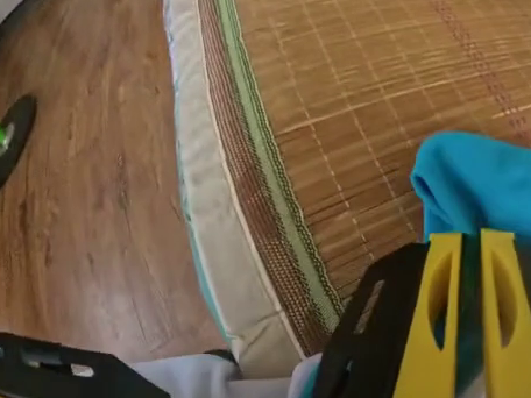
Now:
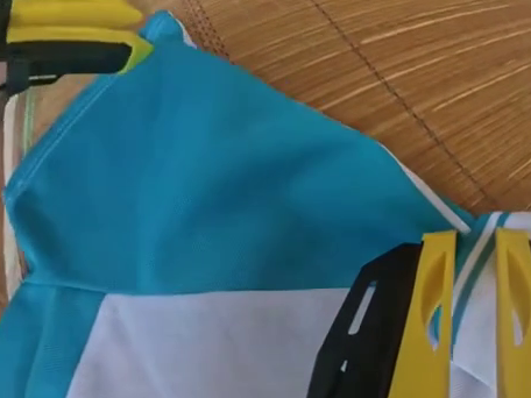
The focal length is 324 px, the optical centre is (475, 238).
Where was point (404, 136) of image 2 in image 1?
out of view
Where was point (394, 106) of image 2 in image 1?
out of view
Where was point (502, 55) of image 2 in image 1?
out of view
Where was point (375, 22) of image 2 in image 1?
out of view
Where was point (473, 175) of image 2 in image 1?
out of view
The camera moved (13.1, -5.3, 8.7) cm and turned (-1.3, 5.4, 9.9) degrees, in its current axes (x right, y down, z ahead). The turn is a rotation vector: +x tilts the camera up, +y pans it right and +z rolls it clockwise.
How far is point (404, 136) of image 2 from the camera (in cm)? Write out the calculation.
In image 1: out of view, so can't triangulate
Estimated depth ~ 23.5 cm
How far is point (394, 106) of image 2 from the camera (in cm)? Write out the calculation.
In image 1: out of view, so can't triangulate
Estimated depth ~ 24.1 cm
